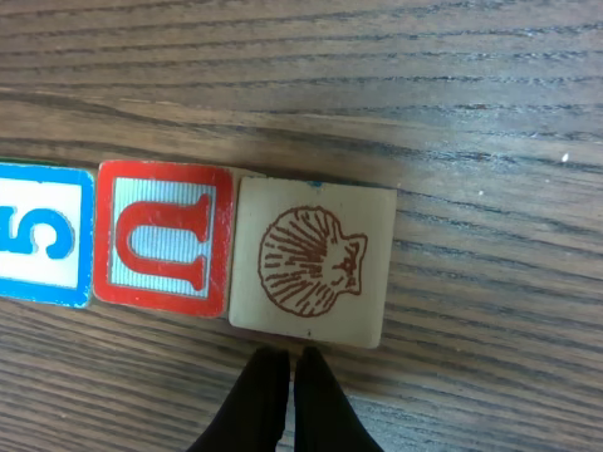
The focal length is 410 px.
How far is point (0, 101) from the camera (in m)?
0.12
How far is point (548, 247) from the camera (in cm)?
9.5
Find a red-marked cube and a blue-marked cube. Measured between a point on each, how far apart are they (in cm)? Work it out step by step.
Red-marked cube: at (166, 201), depth ≈ 8.2 cm
Blue-marked cube: at (34, 214), depth ≈ 8.8 cm
Gap across the image ≈ 3.0 cm
Depth gap = 8.8 − 8.2 = 0.6 cm
Total distance = √(gap across the image² + depth gap²) = √(3.0² + 0.6²) = 3.1 cm
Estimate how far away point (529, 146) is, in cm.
9.4
